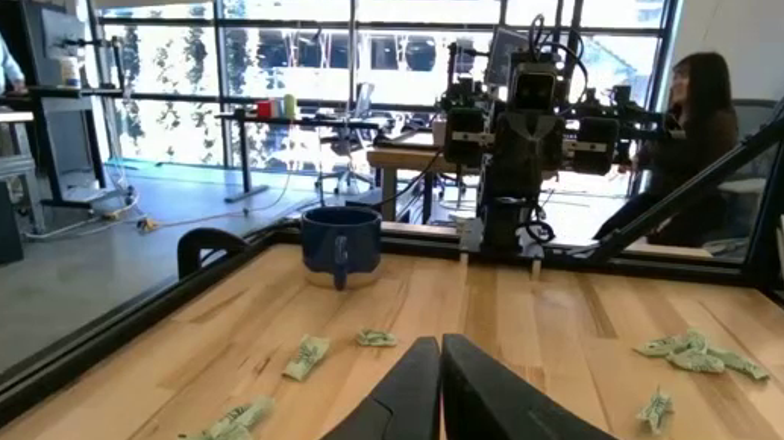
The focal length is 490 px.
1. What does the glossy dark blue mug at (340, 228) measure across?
The real width of the glossy dark blue mug at (340, 228) is roughly 9.7 cm.
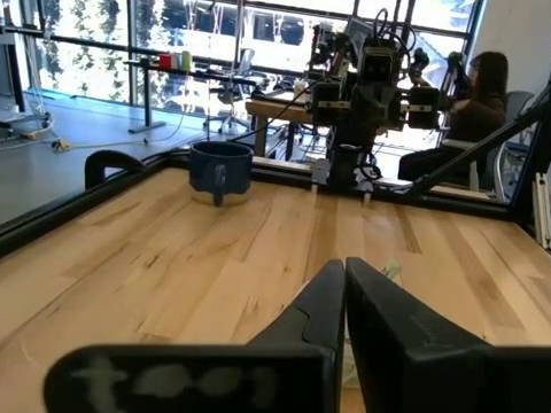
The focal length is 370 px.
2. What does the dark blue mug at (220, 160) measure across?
The real width of the dark blue mug at (220, 160) is roughly 9.7 cm.
